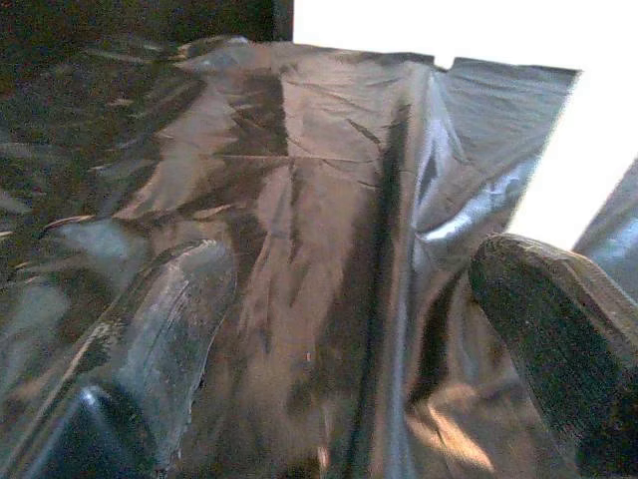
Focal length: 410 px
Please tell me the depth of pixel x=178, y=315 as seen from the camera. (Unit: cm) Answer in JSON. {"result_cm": 7.1}
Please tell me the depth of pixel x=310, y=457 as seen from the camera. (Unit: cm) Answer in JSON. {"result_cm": 13.1}
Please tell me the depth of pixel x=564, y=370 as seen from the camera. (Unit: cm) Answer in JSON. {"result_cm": 7.0}
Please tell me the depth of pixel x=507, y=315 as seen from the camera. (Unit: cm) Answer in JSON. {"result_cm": 8.8}
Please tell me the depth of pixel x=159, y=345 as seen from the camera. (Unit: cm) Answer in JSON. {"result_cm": 6.6}
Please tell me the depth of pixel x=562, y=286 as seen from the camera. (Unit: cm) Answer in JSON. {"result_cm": 7.0}
